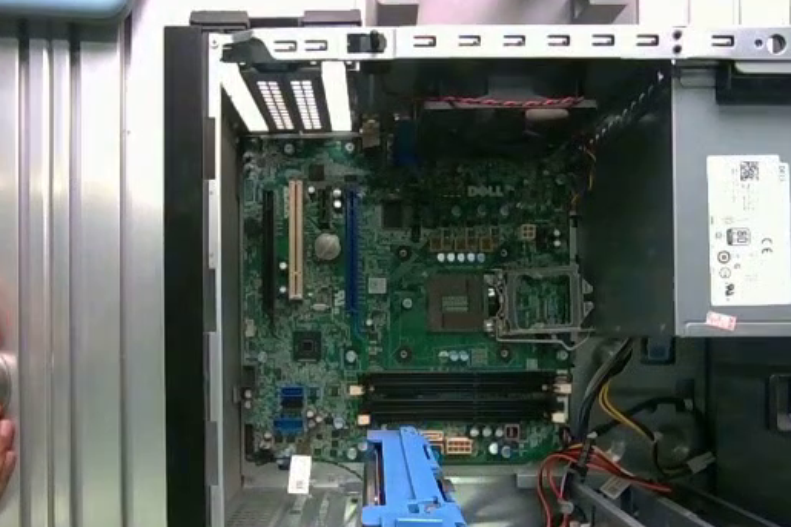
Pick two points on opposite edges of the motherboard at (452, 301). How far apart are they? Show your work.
True size: about 24.7 cm
Edges: (243, 301), (582, 301)
Size in pixels = 582 - 243 = 339 px
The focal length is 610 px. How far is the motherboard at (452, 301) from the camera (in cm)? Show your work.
Distance from the camera = focal length * true size / size in pixels = 610 * 24.7 / 339 = 44.4 cm
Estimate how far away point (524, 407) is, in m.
0.45
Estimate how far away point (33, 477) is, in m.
0.47
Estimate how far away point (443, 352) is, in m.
0.45
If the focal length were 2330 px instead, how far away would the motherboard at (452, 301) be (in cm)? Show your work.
Distance from the camera = focal length * true size / size in pixels = 2330 * 24.7 / 339 = 169.8 cm
